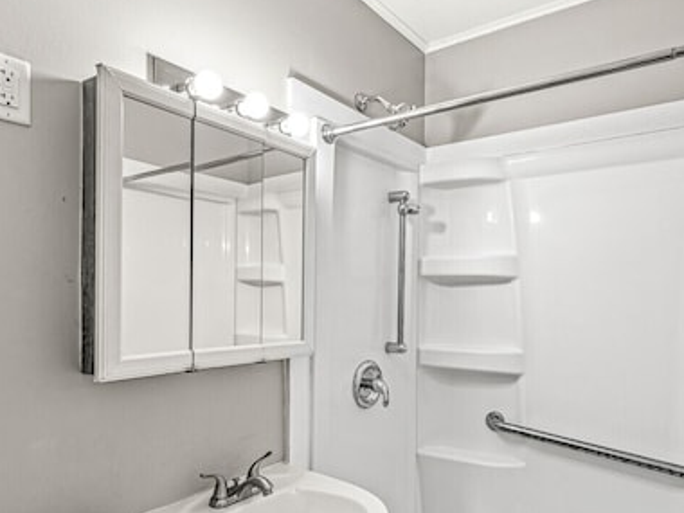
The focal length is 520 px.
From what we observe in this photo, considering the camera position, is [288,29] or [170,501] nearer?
[170,501]

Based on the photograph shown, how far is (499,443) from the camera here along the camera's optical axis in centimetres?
199

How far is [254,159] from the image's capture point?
1.46 meters

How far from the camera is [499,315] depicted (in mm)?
2012

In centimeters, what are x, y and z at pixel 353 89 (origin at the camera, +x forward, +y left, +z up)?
(192, -5, 59)

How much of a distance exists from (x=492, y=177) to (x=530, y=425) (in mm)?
980

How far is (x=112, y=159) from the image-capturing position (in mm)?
1120

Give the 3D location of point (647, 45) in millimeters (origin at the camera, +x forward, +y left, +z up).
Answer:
(1824, -1080, 738)

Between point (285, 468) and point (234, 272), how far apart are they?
2.02 feet

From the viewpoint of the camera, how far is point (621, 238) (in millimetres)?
1747

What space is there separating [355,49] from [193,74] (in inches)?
29.4

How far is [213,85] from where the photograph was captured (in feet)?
4.20

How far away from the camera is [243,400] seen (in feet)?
4.78

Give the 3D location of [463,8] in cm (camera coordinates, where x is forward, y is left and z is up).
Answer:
(207, -48, 95)

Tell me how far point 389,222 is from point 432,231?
222 millimetres

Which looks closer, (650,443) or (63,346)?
(63,346)

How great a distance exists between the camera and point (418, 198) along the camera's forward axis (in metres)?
2.24

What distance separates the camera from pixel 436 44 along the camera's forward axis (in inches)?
91.4

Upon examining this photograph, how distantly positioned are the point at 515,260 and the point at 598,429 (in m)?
0.69

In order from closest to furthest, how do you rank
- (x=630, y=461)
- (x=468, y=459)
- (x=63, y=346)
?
(x=63, y=346) < (x=630, y=461) < (x=468, y=459)

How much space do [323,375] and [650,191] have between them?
125 cm

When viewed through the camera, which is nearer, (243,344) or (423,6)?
(243,344)

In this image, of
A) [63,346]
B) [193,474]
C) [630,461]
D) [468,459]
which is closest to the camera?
[63,346]
